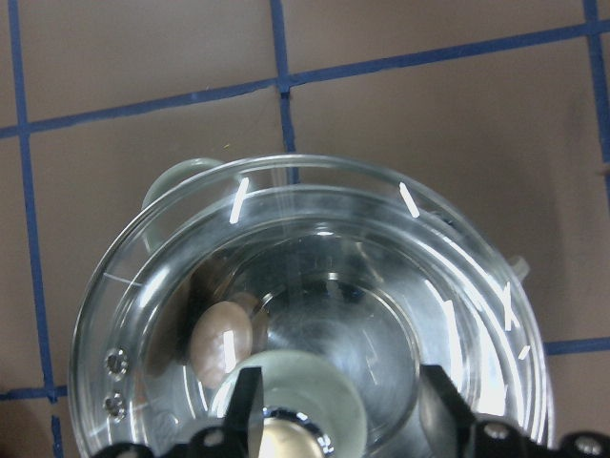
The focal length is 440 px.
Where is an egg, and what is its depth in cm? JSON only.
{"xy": [221, 338], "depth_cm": 29.7}
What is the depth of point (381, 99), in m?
0.359
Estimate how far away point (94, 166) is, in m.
0.395
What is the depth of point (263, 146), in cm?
37.3
